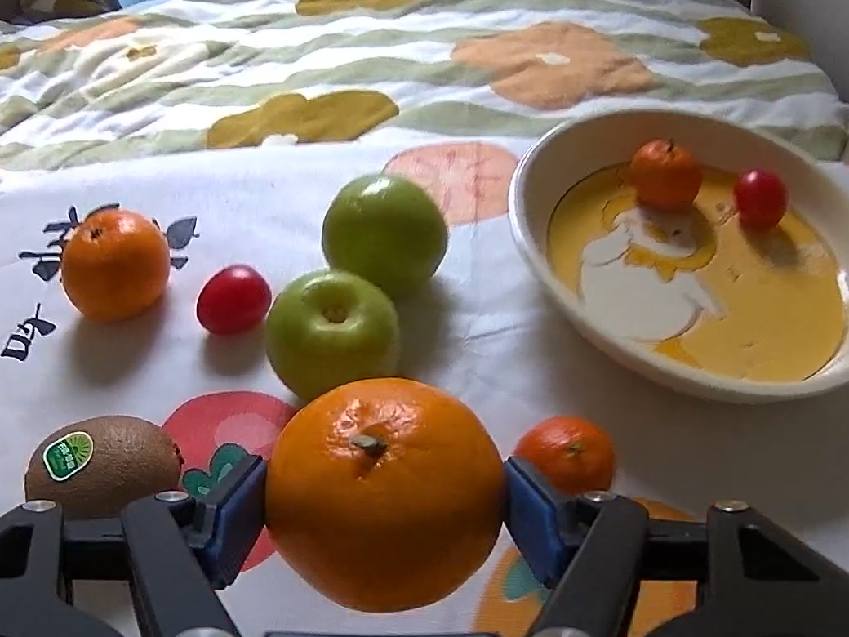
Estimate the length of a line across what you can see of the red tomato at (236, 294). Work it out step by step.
Real size ≈ 3.5 cm
Opposite edges: (217, 335), (251, 266)
Apparent size = √((251 − 217)² + (335 − 266)²) = 77 px
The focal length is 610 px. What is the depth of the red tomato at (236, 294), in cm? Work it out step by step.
Distance = focal length × real size ÷ apparent size = 610 × 3.5 ÷ 77 = 27.7 cm
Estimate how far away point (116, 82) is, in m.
0.929
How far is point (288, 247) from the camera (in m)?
0.316
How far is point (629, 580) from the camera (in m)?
0.068
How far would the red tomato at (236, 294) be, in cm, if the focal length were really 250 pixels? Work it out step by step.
Distance = focal length × real size ÷ apparent size = 250 × 3.5 ÷ 77 = 11.4 cm
